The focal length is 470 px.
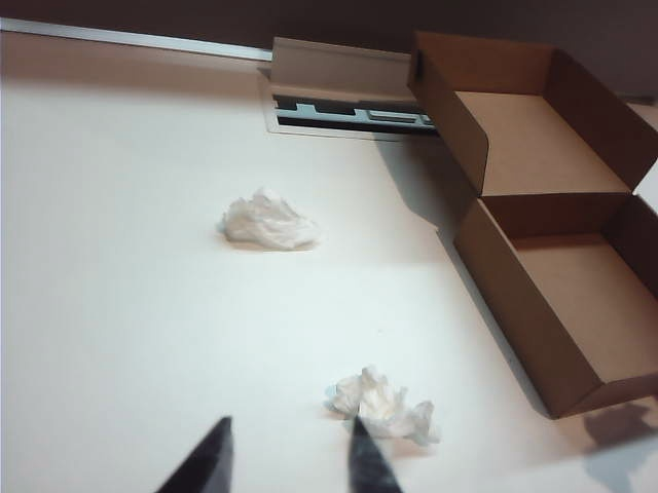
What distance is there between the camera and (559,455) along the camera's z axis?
342mm

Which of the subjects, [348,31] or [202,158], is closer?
[202,158]

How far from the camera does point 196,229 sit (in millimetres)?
405

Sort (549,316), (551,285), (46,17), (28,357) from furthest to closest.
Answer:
(46,17) → (551,285) → (549,316) → (28,357)

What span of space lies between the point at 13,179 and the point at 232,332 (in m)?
0.23

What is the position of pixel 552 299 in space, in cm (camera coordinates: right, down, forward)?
(20.4, 4.9, 44.4)

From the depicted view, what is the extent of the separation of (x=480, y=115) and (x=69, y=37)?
0.49 m

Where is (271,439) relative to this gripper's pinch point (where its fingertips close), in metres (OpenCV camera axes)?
(-0.033, 0.086, 0.209)

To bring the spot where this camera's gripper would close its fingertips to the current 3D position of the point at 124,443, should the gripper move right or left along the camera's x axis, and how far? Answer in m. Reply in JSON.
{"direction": "left", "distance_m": 0.119}

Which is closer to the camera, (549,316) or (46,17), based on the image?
(549,316)

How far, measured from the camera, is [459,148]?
1.473 feet

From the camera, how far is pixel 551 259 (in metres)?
0.48

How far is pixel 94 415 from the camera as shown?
11.39 inches

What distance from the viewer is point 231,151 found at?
48.4 centimetres

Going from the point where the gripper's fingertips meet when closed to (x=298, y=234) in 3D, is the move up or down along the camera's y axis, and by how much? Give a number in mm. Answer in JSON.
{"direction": "up", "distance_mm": 50}

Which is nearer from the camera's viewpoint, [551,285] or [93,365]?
[93,365]

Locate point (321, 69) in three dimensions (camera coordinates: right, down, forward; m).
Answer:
(-0.021, -0.225, 0.589)

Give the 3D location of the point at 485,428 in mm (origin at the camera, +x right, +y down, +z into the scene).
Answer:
(108, 133, 343)

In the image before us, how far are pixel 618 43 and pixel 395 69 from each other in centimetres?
35.4

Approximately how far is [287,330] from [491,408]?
0.17 m

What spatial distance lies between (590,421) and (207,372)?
0.971 feet

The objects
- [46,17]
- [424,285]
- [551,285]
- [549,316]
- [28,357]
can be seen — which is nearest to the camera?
[28,357]

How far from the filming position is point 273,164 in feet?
1.59

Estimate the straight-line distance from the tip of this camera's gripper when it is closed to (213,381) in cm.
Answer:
24.3

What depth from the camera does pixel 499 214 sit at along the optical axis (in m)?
0.46

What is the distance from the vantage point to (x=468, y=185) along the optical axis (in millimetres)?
539

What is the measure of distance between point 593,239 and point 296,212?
338 millimetres
